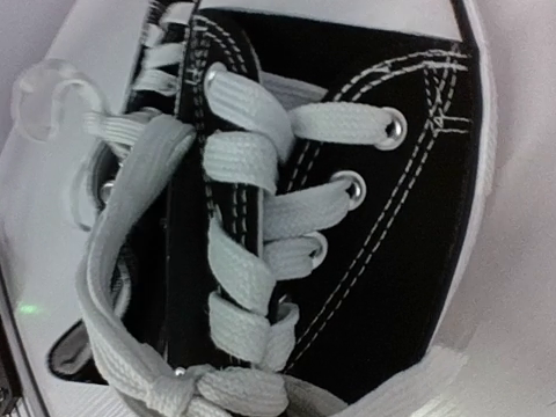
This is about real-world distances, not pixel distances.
Estimate the distance that separates the spot at (x=80, y=99) and the spot at (x=236, y=103). No need to be exact.
about 11 cm
how far away is the spot at (x=456, y=306) from the camera in this shot
No need to be exact.
about 13 cm
From the camera, how far is the spot at (x=236, y=103)? No need to be exact.
about 8 cm
Judging from the image, how far is the spot at (x=300, y=125) from the spot at (x=50, y=370)? No need to be exact.
about 15 cm
How much farther off is the spot at (x=50, y=370) than the spot at (x=300, y=125)? No need to be exact.
about 6 cm
What depth does the camera see the spot at (x=9, y=257) at? No need to be exact.
about 35 cm
